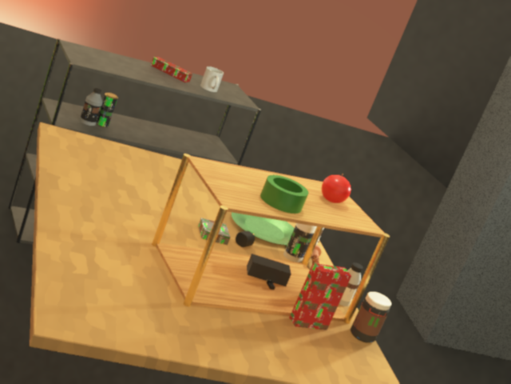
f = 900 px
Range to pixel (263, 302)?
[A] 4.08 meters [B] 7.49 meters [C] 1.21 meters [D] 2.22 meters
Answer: [D] 2.22 meters
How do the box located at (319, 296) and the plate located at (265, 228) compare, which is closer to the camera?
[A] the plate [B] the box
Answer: [B] the box
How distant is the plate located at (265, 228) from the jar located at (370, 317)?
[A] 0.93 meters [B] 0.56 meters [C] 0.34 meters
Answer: [B] 0.56 meters
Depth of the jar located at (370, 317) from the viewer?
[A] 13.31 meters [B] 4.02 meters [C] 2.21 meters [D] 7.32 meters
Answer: [C] 2.21 meters
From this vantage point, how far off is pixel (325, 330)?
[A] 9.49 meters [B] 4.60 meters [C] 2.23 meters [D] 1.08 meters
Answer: [C] 2.23 meters
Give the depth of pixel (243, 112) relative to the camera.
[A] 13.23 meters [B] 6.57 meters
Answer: [B] 6.57 meters
